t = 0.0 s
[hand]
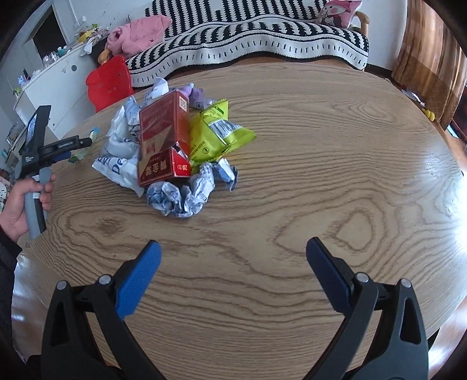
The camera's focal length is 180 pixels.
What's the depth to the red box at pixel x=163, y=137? I'd estimate 5.9 inches.
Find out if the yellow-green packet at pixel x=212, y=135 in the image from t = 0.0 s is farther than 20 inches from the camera no
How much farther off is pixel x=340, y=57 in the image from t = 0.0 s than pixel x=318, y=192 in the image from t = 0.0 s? It's 18.4 inches deeper.
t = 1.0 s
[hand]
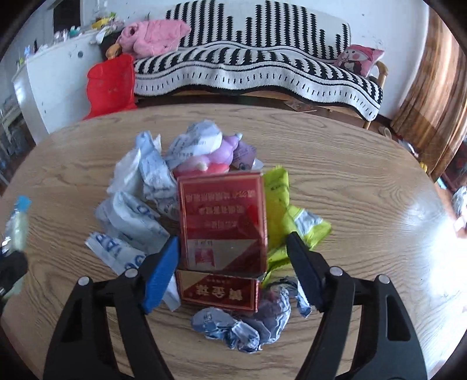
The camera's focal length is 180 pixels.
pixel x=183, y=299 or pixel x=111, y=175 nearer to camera Pixel x=183, y=299 is closer.
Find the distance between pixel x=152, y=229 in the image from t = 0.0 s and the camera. Close to 6.5 inches.
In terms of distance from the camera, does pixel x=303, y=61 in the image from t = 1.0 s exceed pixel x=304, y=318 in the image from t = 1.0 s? yes
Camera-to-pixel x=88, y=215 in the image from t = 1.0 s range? It's roughly 6.5 inches from the lens.
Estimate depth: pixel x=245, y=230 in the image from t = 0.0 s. Somewhere near 5.9 inches.
